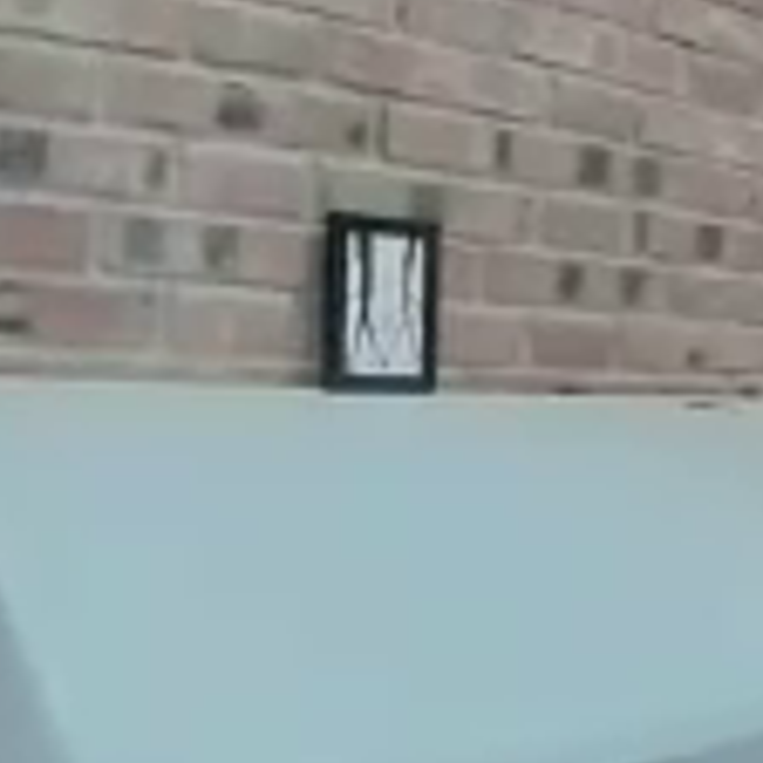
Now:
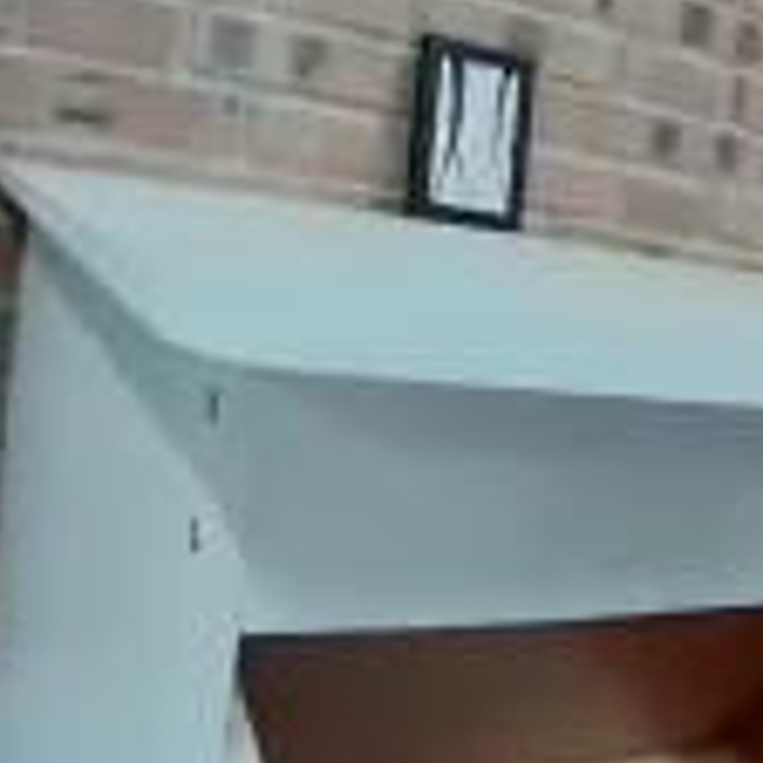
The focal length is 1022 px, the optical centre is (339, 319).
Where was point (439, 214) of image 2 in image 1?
[355, 382]
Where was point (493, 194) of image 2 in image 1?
[407, 356]
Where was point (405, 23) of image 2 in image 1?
[310, 203]
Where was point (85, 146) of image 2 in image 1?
[8, 353]
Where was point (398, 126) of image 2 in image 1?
[310, 301]
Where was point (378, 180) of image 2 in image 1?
[293, 355]
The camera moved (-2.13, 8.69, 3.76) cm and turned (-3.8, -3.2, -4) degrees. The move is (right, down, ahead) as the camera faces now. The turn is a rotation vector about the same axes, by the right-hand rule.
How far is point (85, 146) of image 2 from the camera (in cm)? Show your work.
In image 1: (8, 353)
Lens distortion: too large to triangulate
Estimated depth ≈ 74.2 cm
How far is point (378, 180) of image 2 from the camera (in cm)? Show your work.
In image 1: (293, 355)
Lens distortion: small
Corrected for the turn = (293, 355) rotated by (3.8, 3.2, 4) degrees = (350, 286)
Parallax in y = 286 - 180 = 106 px
Pixels from centre = 286 - 319 = -33 px
Depth = (focal length * move down - pixels from centre * move ahead) / parallax = (1022 * 8.69 - (-33) * 3.76) / 106 = (8881.18 - (-124.08)) / 106 = 9005.26 / 106 = 85.0 cm
